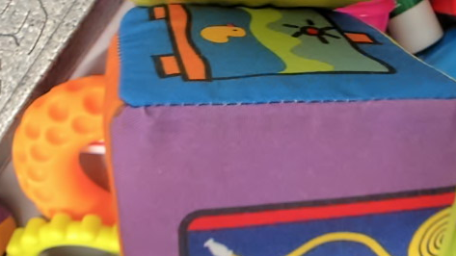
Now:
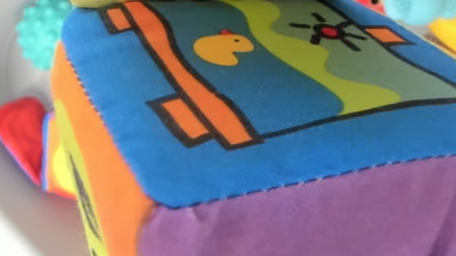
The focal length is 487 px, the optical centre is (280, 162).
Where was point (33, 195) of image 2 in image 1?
out of view
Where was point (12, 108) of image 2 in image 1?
out of view
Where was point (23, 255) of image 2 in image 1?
out of view
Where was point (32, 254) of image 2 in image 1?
out of view
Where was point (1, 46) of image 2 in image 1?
out of view
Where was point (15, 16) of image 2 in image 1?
out of view
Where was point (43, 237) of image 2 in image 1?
out of view
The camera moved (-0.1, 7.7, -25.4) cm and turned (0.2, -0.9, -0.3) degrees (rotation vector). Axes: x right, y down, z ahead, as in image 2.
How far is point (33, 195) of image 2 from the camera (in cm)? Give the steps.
In image 1: out of view, so can't triangulate
Depth ~ 44.7 cm
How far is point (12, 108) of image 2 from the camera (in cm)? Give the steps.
In image 1: out of view, so can't triangulate
Depth ~ 45.4 cm
